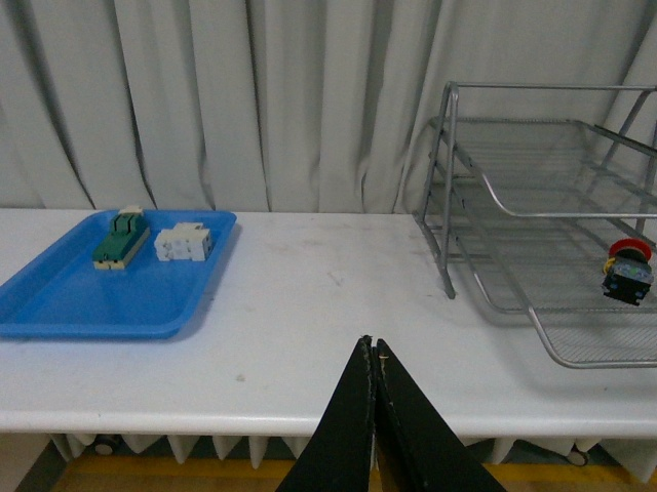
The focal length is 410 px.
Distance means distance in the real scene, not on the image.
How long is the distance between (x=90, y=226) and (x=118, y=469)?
2.709 feet

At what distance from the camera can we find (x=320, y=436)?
6.7 centimetres

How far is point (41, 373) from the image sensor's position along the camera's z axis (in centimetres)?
44.4

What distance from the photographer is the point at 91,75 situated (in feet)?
2.126

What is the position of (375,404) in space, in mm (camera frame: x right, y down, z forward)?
(9, 29, 78)

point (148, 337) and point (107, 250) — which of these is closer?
point (148, 337)

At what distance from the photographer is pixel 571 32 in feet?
2.033

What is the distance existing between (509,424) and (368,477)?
39.3 cm

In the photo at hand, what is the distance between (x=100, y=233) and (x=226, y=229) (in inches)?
9.01

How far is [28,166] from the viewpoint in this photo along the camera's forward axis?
2.408 feet

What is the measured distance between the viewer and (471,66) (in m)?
0.638

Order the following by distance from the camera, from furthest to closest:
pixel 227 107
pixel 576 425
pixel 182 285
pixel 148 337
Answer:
pixel 227 107, pixel 182 285, pixel 148 337, pixel 576 425

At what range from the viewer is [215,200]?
78.3 cm

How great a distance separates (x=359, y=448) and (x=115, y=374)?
456mm

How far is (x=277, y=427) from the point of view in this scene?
1.273 feet

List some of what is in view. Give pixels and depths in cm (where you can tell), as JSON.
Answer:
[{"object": "white block", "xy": [182, 242], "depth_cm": 62.8}, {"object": "green-and-cream switch", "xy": [121, 238], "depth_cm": 64.3}, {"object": "blue tray", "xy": [103, 302]}]

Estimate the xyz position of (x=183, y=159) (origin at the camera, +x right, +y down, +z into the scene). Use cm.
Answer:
(-25.8, -16.5, 72.9)

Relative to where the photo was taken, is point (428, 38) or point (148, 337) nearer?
point (148, 337)
